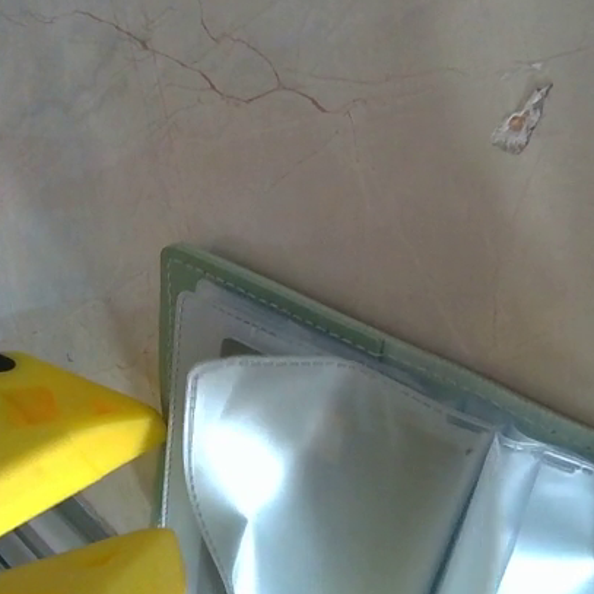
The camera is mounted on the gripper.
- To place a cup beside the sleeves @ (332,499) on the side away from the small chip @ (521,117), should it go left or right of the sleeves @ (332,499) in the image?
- Left.
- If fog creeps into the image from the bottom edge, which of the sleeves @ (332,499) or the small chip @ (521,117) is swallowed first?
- The sleeves.
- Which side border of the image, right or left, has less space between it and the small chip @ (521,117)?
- Right.
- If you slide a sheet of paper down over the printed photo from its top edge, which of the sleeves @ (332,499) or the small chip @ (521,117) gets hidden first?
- The small chip.
